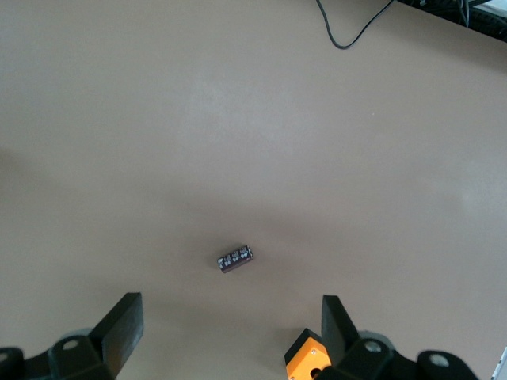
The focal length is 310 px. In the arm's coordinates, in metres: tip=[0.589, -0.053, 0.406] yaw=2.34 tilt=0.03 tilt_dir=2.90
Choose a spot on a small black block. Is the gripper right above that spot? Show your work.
Small black block: at (237, 258)
Going straight down, the gripper lands at: (241, 202)
Gap right in the image ≈ -0.008 m
Gap up in the image ≈ -0.101 m
Image right, in the arm's axes = (cos(yaw), sin(yaw)) = (cos(2.34), sin(2.34)) = (-0.696, 0.718)
Image up, in the arm's axes = (-sin(yaw), cos(yaw)) = (-0.718, -0.696)
Move = gap right × image right + gap up × image up = -0.008 × (-0.696, 0.718) + (-0.101) × (-0.718, -0.696) = (0.078, 0.065) m
New position = tip + move = (0.589, -0.053) + (0.078, 0.065) = (0.667, 0.012) m
Length of the move = √(0.078² + 0.065²) = 0.102 m
Lined up (within 0.02 m)? 0.102 ≥ 0.02, so no
